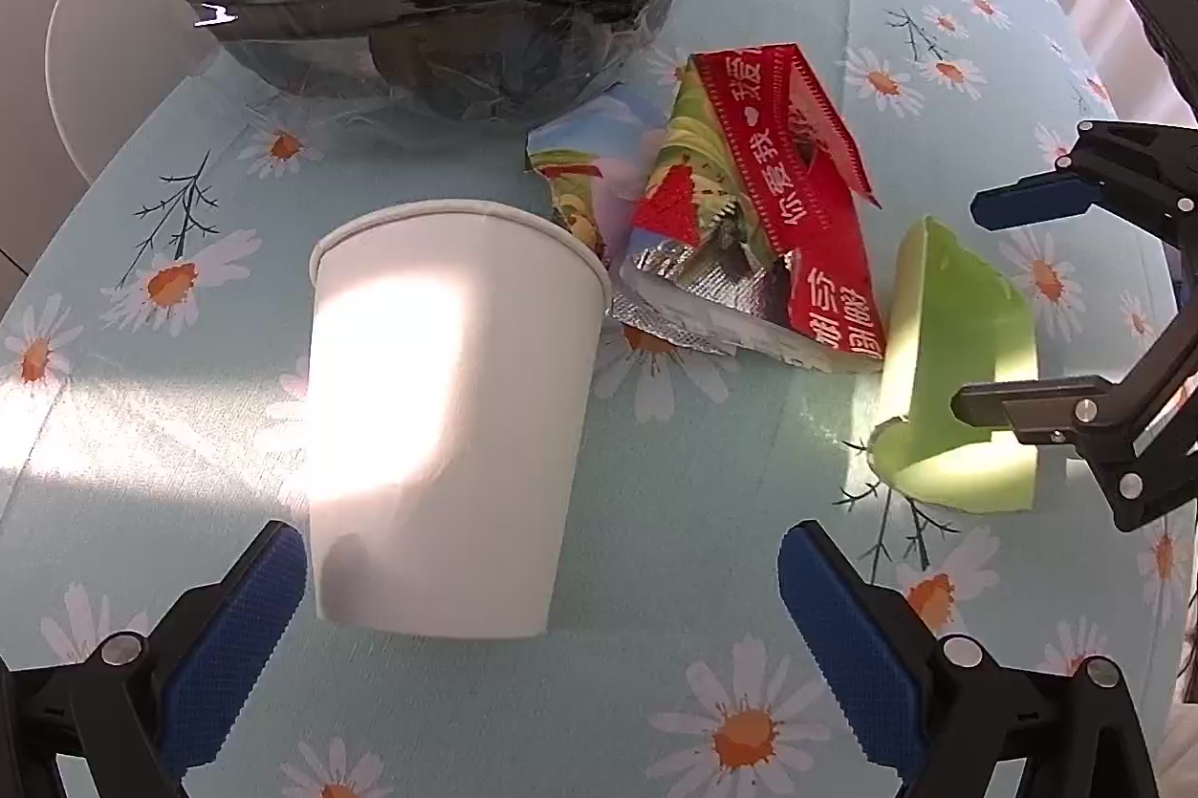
Width of the white paper cup at [453, 315] please. (Unit: millimeters) Number only.
64
Guess how far the white paper cup at [453, 315] is from the lens. (Unit: millimeters) Number only.
120
